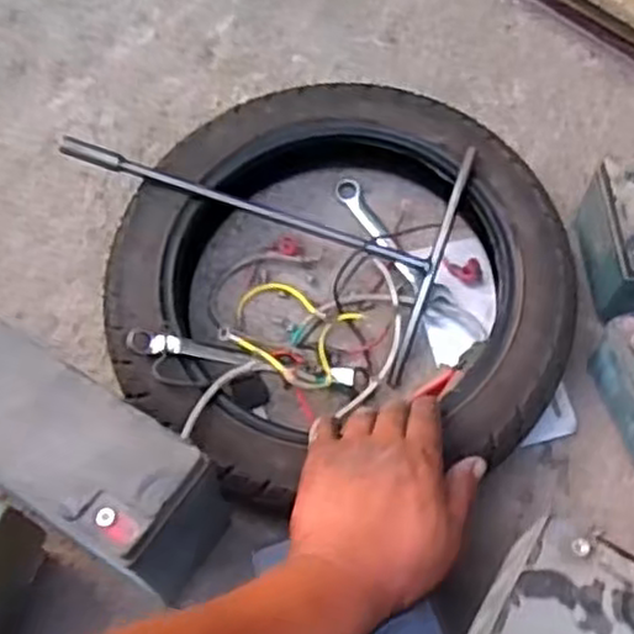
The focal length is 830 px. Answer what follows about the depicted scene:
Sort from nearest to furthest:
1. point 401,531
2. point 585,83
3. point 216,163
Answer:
point 401,531 → point 216,163 → point 585,83

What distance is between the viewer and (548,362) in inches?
23.36

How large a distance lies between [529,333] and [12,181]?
46.8 centimetres

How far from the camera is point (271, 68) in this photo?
31.09 inches

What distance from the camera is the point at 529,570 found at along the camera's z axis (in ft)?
1.35

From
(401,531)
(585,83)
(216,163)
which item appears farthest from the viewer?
(585,83)

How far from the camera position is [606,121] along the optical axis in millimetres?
746

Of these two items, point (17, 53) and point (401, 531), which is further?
point (17, 53)

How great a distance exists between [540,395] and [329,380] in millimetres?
160

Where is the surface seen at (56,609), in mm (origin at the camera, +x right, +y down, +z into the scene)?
(-176, 199, 573)

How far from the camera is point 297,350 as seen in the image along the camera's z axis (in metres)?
0.67

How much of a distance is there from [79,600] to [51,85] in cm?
47.5

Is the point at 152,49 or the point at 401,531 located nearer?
the point at 401,531

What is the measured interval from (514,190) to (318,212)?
17.1 centimetres

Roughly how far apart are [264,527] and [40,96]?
457 millimetres

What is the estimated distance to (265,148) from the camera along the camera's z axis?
690 millimetres

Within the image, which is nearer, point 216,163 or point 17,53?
point 216,163

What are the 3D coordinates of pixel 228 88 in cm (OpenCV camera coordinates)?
(-8.0, -21.2, 78.7)

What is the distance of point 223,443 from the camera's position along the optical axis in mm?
585

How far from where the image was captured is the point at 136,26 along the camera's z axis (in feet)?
2.71

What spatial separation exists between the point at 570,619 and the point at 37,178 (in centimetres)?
58.1

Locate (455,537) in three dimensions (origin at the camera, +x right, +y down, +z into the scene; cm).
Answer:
(8.5, 13.4, 49.5)

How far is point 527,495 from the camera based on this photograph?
621 mm
